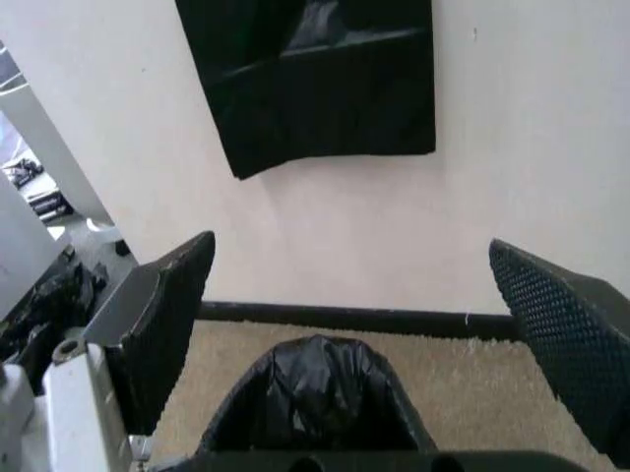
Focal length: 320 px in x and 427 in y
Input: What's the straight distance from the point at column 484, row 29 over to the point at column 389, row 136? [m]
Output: ~0.141 metres.
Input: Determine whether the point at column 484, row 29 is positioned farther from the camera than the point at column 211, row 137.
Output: No.
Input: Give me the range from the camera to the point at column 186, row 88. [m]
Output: ~0.524 metres.
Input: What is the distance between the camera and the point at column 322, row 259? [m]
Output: ~0.650 metres.
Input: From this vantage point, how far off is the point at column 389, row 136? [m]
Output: ~0.425 metres.
